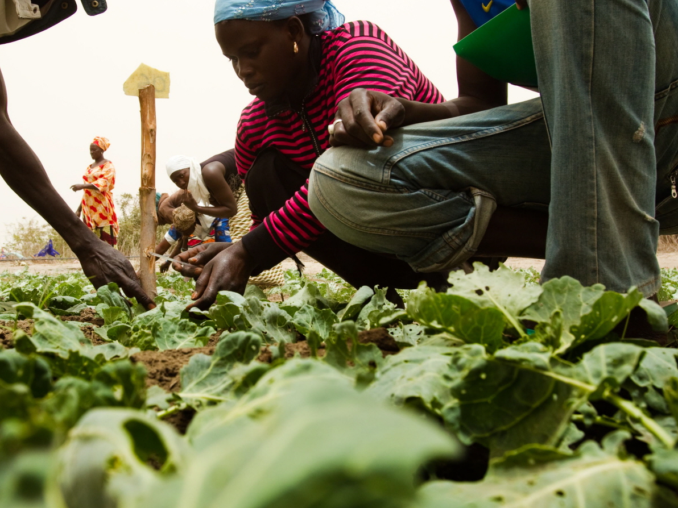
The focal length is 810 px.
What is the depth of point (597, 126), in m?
1.175
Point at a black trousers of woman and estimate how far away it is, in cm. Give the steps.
Pixel: (327, 248)
Edge pixels: (249, 168), (441, 288)
Size in pixels = sqrt((441 - 249)**2 + (288 - 168)**2) = 226 px
Real size ~ 58.1 cm
Distance from the camera = focal length * real size / size in pixels = 810 * 58.1 / 226 = 208.2 cm
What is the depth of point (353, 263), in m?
2.053
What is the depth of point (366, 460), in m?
0.506
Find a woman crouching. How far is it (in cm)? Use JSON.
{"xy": [297, 120], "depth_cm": 200.1}
